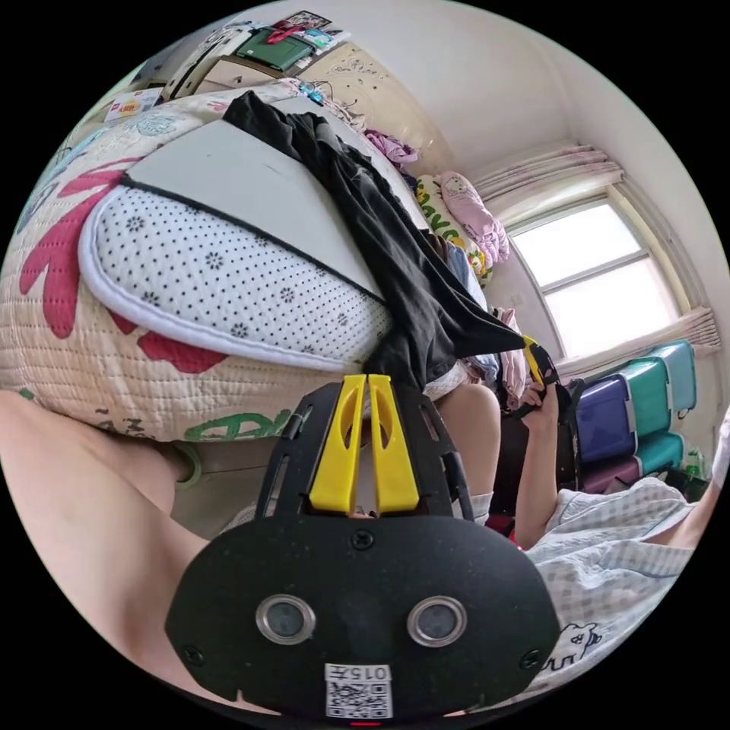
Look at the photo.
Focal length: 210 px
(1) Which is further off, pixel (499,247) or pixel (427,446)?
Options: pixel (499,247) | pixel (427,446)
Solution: pixel (499,247)
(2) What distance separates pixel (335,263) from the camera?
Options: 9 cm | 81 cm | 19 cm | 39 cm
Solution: 19 cm
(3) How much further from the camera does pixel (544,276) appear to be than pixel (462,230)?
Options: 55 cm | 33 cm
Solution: 33 cm
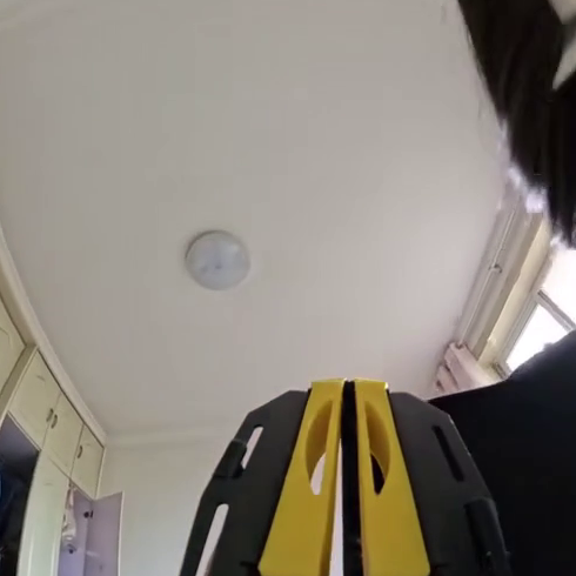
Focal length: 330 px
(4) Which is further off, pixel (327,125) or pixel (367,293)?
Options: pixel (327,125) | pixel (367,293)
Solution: pixel (367,293)
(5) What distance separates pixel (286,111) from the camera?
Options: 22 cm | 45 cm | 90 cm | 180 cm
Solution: 180 cm
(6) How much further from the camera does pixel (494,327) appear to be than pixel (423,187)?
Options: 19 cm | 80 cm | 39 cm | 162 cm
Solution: 39 cm
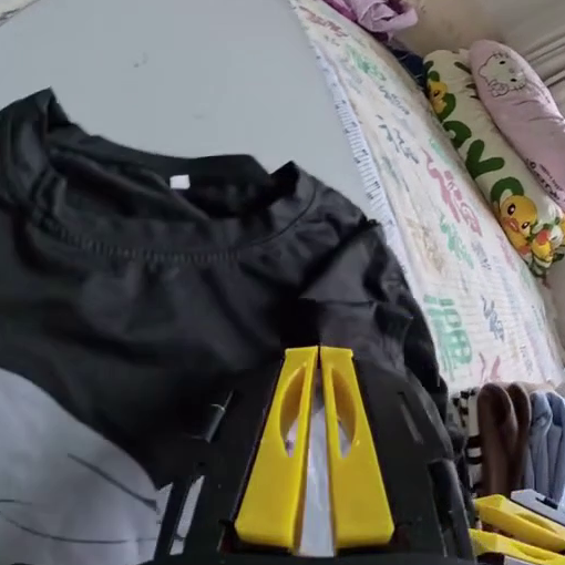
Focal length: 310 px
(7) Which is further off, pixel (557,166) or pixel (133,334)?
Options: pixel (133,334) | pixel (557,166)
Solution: pixel (557,166)
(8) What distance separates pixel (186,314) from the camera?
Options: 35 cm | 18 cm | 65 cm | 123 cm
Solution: 18 cm
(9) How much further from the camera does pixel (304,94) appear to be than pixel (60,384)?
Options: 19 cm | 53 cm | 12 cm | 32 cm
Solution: 32 cm
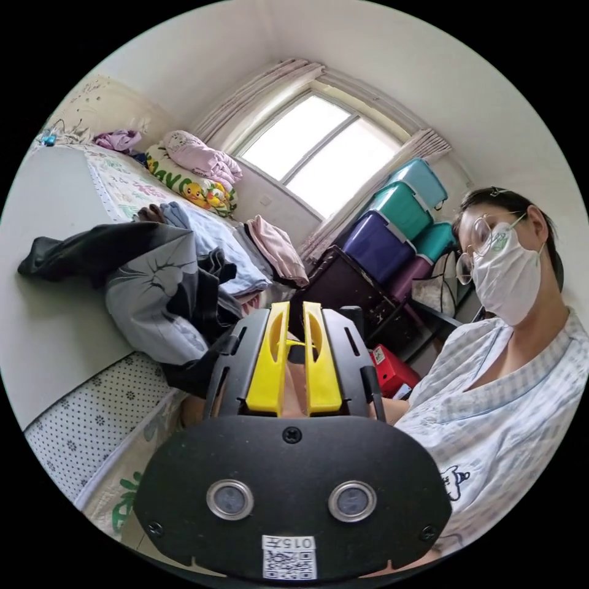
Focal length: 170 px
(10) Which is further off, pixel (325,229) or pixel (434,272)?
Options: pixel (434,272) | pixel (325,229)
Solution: pixel (325,229)
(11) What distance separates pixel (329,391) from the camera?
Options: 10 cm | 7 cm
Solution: 7 cm
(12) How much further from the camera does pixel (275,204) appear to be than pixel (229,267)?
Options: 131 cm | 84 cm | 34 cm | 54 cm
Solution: 131 cm
